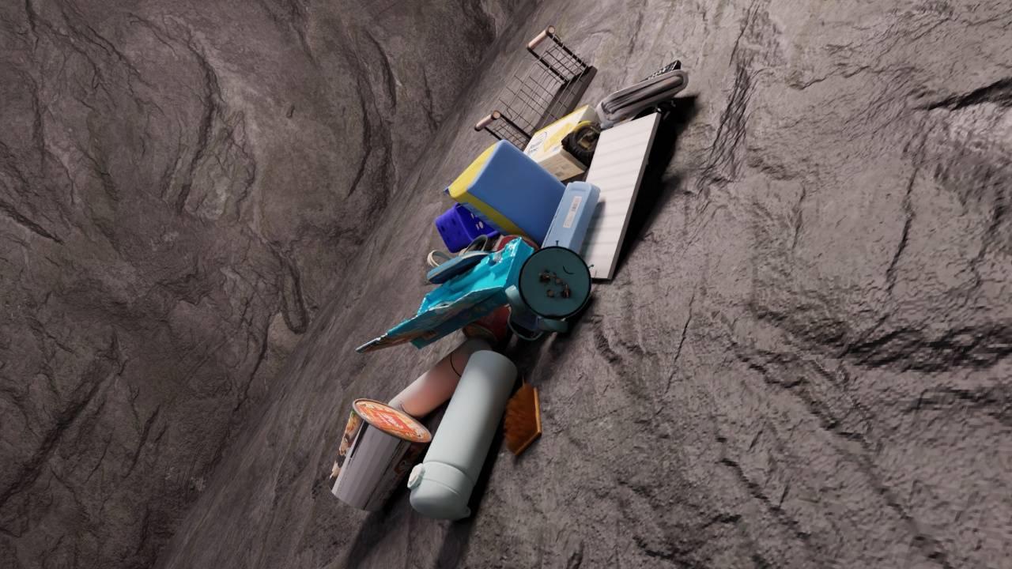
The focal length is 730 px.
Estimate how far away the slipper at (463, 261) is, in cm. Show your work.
Edges: (427, 264), (492, 243)
Real size across the view ≈ 10.8 cm
Size in pixels = √((492 − 427)² + (264 − 243)²) = 68 px
Distance = focal length × real size / size in pixels = 730 × 10.8 / 68 = 115.9 cm
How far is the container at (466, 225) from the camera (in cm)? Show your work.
Edges: (447, 249), (494, 229)
Real size across the view ≈ 9.9 cm
Size in pixels = √((494 − 447)² + (249 − 229)²) = 51 px
Distance = focal length × real size / size in pixels = 730 × 9.9 / 51 = 141.7 cm
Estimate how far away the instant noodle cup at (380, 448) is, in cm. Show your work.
Edges: (396, 409), (353, 507)
Real size across the view ≈ 15.3 cm
Size in pixels = √((396 − 353)² + (507 − 409)²) = 107 px
Distance = focal length × real size / size in pixels = 730 × 15.3 / 107 = 104.4 cm
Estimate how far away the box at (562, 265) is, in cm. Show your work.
Edges: (599, 189), (516, 333)
Real size across the view ≈ 22.4 cm
Size in pixels = √((599 − 516)² + (333 − 189)²) = 166 px
Distance = focal length × real size / size in pixels = 730 × 22.4 / 166 = 98.5 cm
